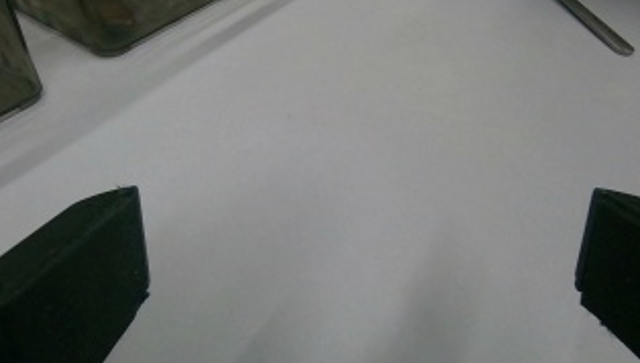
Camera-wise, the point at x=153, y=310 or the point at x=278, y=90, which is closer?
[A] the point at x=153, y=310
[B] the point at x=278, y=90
A

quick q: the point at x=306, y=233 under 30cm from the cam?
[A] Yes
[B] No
A

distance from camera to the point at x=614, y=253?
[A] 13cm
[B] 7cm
B

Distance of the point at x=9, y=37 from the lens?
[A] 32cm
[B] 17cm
B

